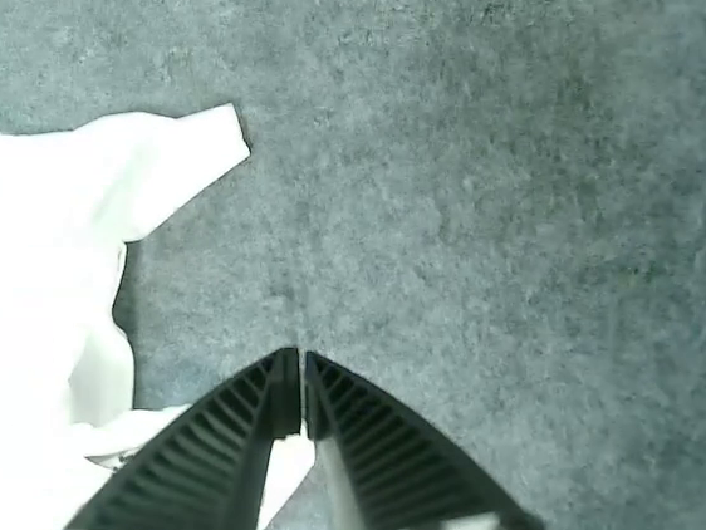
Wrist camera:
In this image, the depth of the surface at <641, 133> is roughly 25cm.
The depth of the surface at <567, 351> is 26cm.
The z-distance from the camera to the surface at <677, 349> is 25cm.
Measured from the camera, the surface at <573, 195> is 25cm away.
